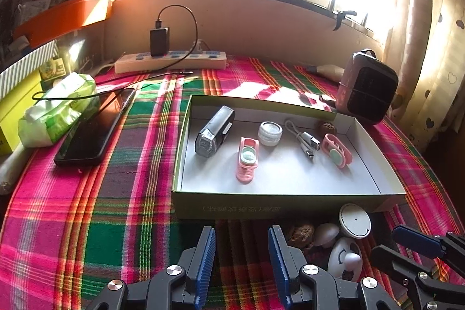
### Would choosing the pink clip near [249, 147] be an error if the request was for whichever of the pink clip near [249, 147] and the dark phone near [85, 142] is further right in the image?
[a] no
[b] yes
[a]

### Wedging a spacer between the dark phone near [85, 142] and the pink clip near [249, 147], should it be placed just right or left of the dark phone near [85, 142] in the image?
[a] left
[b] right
[b]

